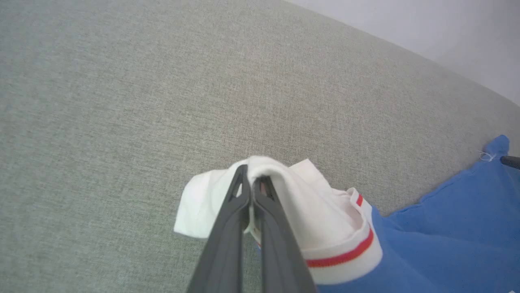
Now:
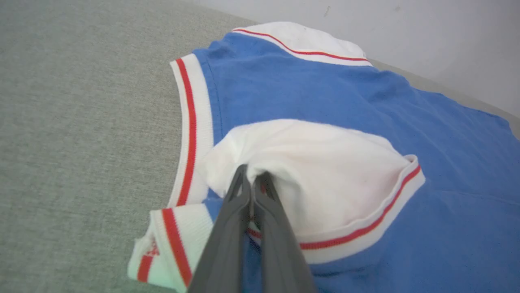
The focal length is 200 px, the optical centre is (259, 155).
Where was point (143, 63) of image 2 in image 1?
[176, 10]
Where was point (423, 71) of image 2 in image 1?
[424, 47]
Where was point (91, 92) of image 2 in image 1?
[142, 24]
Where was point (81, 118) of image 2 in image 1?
[137, 37]
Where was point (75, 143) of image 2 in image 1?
[134, 50]
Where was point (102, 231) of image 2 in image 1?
[151, 95]
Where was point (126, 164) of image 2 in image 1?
[166, 64]
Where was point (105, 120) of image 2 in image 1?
[152, 40]
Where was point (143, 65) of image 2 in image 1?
[176, 11]
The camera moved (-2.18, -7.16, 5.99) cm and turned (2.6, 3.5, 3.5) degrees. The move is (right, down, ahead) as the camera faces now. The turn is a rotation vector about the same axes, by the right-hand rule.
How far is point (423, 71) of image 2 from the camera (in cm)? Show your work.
In image 1: (424, 47)
Lens distortion: too large to triangulate
Depth by eye ≈ 46.2 cm
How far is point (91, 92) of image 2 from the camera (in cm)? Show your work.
In image 1: (142, 24)
Lens distortion: too large to triangulate
Depth by eye ≈ 13.0 cm
